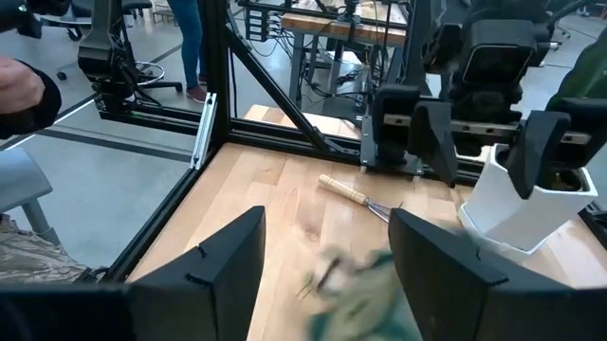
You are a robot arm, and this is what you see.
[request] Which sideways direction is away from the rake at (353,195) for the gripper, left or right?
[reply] Left
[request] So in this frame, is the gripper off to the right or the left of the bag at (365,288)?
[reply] Left
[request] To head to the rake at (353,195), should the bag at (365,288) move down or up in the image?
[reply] Up
